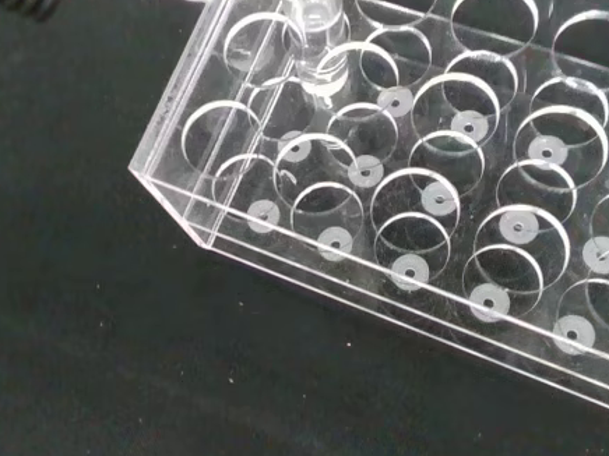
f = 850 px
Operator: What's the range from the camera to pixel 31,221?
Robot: 27.4 cm
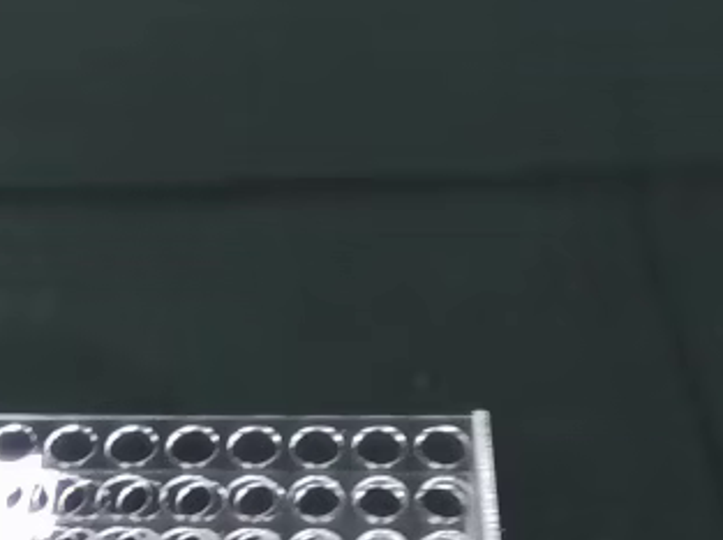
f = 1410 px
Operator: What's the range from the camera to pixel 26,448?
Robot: 55.4 cm
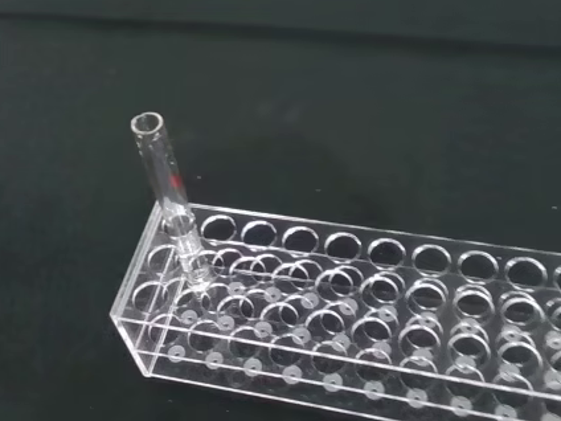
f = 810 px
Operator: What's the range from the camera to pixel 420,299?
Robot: 48.9 cm
